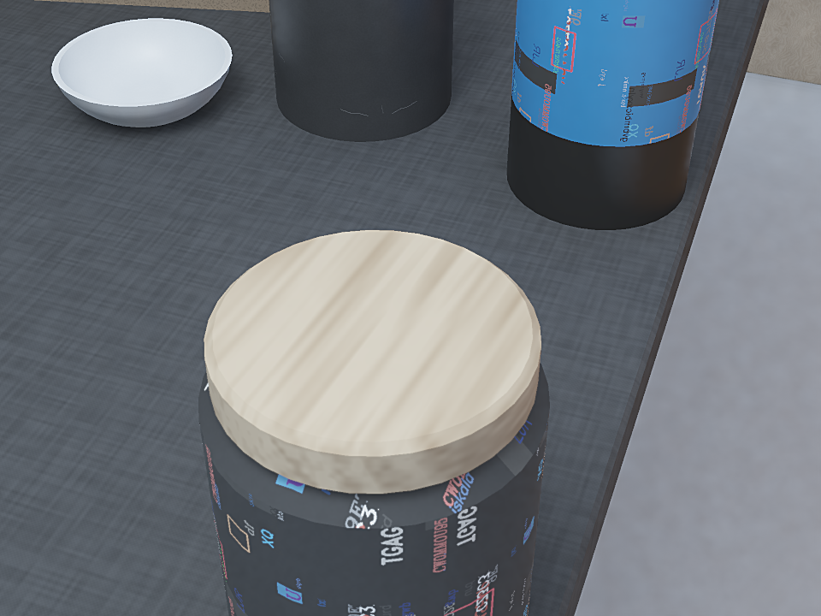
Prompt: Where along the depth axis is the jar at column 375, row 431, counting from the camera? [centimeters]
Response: It's about 24.5 centimetres away.

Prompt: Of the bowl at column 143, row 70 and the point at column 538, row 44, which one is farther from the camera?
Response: The bowl at column 143, row 70 is deeper.

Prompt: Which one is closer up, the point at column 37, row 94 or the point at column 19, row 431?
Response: That would be the point at column 19, row 431.

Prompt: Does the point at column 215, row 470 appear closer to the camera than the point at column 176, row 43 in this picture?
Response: yes

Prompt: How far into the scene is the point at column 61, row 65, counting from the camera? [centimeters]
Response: I'd say 55.6 centimetres.

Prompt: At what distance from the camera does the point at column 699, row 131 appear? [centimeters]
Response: The camera is 55.6 centimetres from the point at column 699, row 131.

